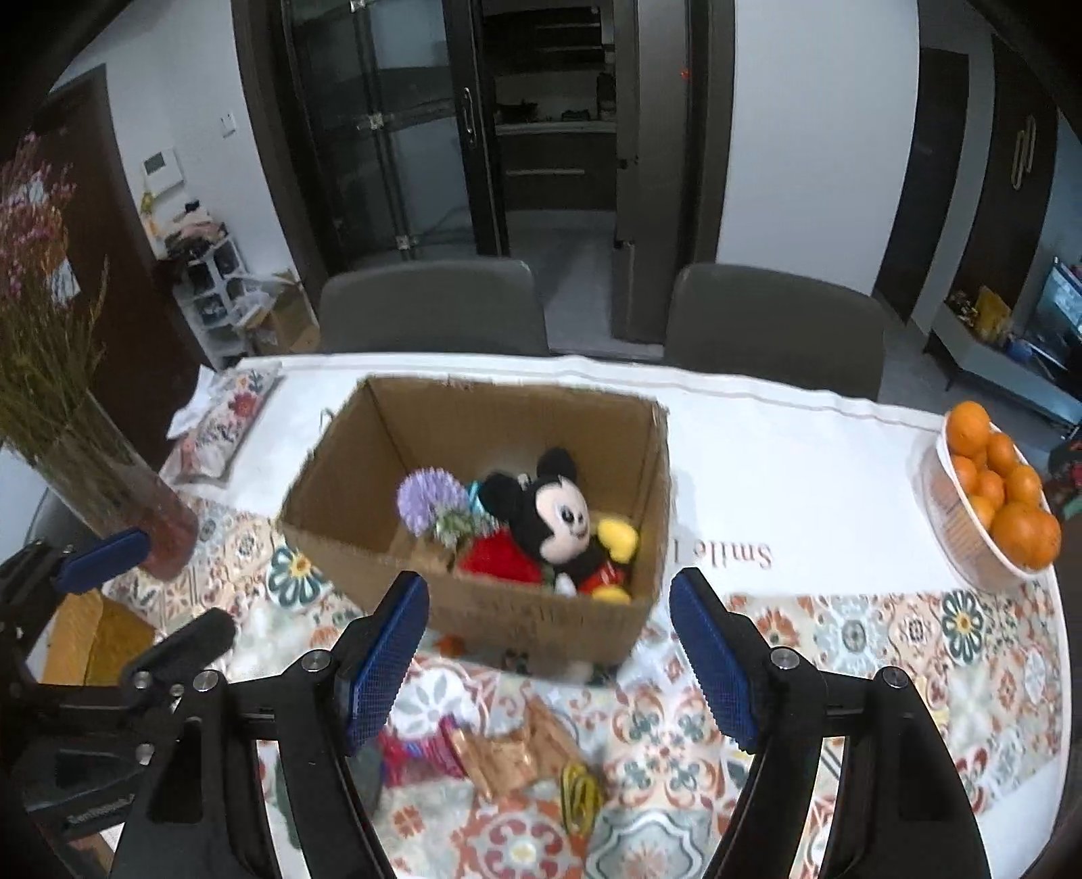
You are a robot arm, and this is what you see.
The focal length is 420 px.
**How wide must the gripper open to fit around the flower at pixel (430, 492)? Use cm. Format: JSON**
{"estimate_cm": 5.7}

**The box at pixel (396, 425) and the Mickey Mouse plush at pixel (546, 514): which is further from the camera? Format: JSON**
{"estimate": "box"}

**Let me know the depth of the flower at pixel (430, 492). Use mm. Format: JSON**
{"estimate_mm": 336}

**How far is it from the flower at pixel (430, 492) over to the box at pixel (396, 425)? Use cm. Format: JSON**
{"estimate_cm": 6.8}

